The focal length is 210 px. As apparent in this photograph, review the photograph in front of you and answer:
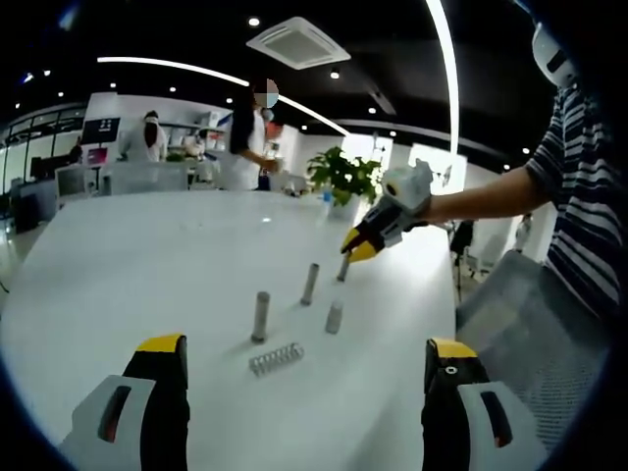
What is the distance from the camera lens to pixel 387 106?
354.6 cm

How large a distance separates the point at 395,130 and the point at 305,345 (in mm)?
5586

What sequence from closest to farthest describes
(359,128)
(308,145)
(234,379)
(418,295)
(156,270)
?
(234,379), (156,270), (418,295), (359,128), (308,145)

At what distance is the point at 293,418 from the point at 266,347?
0.275 feet

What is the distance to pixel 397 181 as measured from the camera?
0.278 m

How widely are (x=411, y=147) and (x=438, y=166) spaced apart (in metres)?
0.810

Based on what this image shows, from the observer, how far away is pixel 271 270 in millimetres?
355

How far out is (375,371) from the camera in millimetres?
182

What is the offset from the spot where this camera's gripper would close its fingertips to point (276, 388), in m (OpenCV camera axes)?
(-0.034, 0.067, 0.032)

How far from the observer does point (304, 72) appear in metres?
2.946

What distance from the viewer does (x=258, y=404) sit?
0.127 meters

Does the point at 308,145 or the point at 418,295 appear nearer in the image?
the point at 418,295

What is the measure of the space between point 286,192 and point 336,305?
127.2 cm

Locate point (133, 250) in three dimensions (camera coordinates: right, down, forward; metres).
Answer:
(-0.333, 0.014, 0.286)

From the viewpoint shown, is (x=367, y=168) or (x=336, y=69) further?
(x=336, y=69)

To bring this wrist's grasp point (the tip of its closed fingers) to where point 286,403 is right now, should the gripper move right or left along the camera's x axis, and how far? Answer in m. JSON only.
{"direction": "left", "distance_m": 0.024}

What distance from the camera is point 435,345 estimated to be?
0.088 m

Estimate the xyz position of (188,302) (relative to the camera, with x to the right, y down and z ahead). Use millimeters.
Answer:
(-152, 74, 220)

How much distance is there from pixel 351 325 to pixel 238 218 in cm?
49.9

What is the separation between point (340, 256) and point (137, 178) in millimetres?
1086

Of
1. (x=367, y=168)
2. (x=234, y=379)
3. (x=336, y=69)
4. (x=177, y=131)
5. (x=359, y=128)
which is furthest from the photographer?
(x=359, y=128)

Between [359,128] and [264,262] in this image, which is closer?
[264,262]

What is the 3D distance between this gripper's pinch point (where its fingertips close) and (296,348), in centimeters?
10.0

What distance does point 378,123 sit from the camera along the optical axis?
4368 mm

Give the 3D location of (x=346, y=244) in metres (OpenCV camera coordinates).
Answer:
(0.062, 0.002, 0.352)

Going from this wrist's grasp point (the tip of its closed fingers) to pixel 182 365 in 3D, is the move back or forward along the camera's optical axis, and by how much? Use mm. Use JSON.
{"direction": "back", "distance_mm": 45}

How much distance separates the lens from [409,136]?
425.1cm
